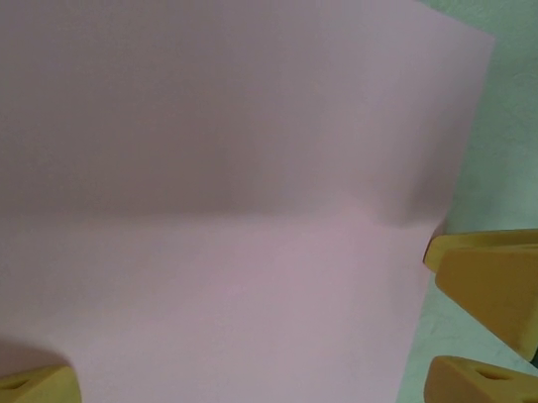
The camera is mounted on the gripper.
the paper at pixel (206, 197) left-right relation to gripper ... Left
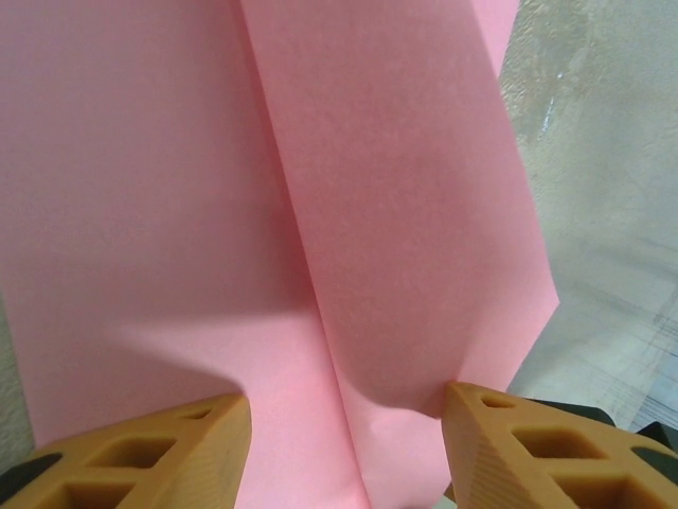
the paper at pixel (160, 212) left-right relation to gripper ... Left
